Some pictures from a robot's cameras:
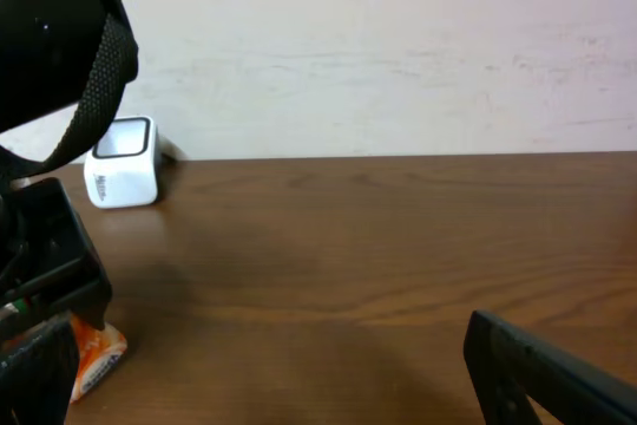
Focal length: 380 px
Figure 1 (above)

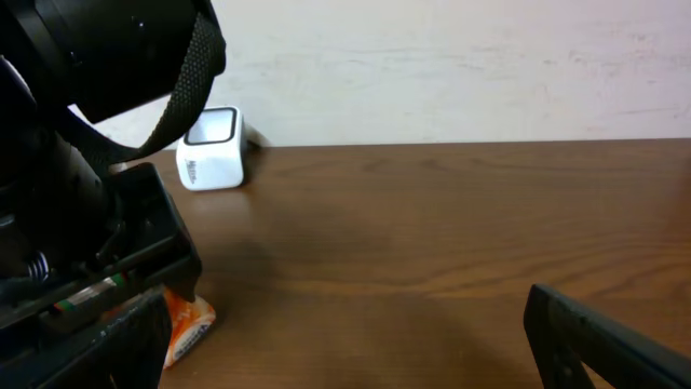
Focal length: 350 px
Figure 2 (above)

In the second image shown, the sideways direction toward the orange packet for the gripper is left.
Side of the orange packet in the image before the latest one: left.
